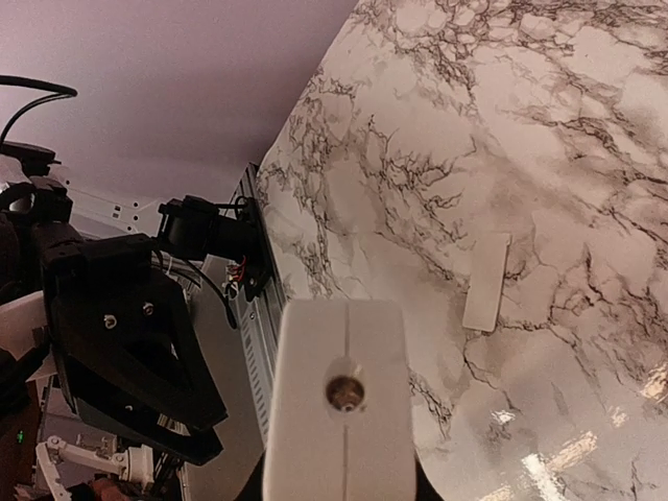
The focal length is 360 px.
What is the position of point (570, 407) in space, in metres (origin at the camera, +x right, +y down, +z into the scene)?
(0.126, 0.082, 0.143)

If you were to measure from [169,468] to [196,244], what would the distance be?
63.2 cm

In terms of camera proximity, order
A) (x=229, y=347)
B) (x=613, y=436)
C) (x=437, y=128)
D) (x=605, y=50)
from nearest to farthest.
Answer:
(x=613, y=436) < (x=605, y=50) < (x=437, y=128) < (x=229, y=347)

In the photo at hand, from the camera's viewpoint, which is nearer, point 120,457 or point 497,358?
point 497,358

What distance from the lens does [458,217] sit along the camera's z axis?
0.242 m

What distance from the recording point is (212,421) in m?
0.124

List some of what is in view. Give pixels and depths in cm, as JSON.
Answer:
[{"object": "thin white cover strip", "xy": [487, 282], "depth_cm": 20.8}]

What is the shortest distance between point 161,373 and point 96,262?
0.065 m

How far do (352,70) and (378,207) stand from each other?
0.761ft

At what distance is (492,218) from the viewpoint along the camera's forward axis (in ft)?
0.716

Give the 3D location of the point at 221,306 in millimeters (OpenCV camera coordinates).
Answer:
(-185, 104, 619)

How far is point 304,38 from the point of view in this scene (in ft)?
1.830

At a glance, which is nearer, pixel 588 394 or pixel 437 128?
pixel 588 394

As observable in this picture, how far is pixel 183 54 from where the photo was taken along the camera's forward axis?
20.77 inches

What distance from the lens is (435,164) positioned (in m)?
0.274

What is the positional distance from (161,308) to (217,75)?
0.539 metres

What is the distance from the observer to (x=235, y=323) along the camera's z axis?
0.532 m

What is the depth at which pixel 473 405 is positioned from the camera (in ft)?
0.633
